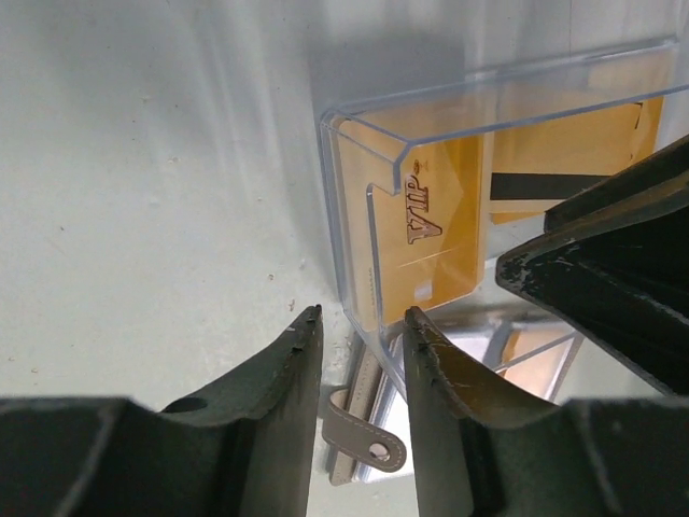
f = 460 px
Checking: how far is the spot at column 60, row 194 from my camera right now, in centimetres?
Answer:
15
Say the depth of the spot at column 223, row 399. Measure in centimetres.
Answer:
8
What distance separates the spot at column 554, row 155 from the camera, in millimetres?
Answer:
214
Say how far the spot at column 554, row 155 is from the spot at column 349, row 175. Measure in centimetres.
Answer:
11
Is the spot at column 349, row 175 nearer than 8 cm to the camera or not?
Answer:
Nope
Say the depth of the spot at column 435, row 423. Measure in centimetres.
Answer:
8
